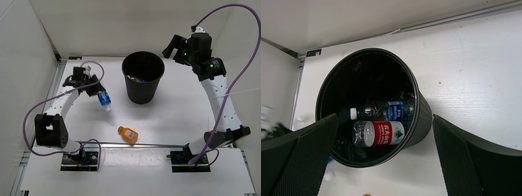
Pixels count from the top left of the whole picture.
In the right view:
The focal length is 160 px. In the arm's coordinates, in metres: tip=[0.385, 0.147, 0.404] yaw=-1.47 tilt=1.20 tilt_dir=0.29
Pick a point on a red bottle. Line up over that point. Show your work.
Red bottle: at (379, 133)
Spot straight below the gripper: (444, 136)
Gap right in the image ≈ -0.124 m
Gap up in the image ≈ 0.000 m
Image right, in the arm's axes = (cos(yaw), sin(yaw)) = (cos(-1.47), sin(-1.47)) = (0.101, -0.995)
Image up, in the arm's axes = (-sin(yaw), cos(yaw)) = (0.995, 0.101)
Move = gap right · image right + gap up · image up = -0.124 · (0.101, -0.995) + 0.000 · (0.995, 0.101) = (-0.013, 0.123) m
New position = tip + move = (0.385, 0.147) + (-0.013, 0.123) = (0.372, 0.270) m
Distance to move = √((-0.013)² + 0.123²) = 0.124 m
Already lined up (within 0.02 m)? 0.124 ≥ 0.02, so no
